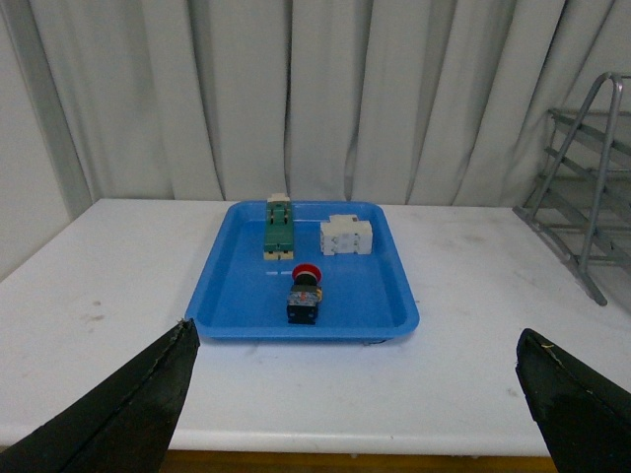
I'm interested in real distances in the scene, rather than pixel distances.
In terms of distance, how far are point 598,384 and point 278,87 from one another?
0.596 metres

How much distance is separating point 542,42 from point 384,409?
0.553m

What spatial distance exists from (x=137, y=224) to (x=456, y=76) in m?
0.584

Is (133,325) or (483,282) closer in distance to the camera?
(133,325)

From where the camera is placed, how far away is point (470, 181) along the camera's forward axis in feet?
2.275

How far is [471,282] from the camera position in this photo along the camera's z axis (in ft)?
1.812

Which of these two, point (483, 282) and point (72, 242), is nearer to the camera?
point (483, 282)

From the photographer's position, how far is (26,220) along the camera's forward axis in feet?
1.983

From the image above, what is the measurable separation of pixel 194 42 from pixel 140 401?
0.609m

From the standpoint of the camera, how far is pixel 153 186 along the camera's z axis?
0.692 meters

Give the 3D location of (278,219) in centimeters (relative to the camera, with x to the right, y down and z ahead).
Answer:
(-5.9, -3.7, 64.0)

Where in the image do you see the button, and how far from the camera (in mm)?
[306, 293], 472 mm

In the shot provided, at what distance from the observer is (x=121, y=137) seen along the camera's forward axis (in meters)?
0.644

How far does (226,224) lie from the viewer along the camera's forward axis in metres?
0.618

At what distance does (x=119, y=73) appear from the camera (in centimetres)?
58.7

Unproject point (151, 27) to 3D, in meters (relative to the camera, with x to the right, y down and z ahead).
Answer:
(-0.229, -0.301, 0.545)

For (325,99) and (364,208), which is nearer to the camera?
(325,99)

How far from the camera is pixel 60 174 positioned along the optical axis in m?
0.671
